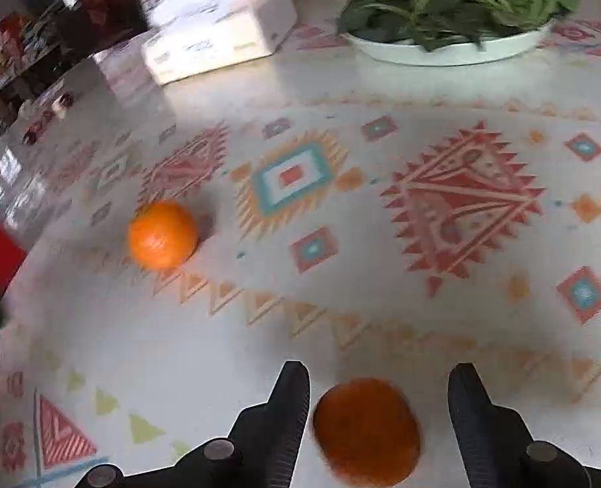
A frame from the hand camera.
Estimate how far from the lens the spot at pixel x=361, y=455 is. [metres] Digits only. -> 0.098
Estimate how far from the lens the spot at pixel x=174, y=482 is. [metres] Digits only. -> 0.068
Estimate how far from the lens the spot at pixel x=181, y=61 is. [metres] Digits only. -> 0.369
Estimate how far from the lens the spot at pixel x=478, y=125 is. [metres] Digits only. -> 0.195
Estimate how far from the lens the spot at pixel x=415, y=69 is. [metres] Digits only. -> 0.255
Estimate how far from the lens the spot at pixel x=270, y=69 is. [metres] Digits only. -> 0.328
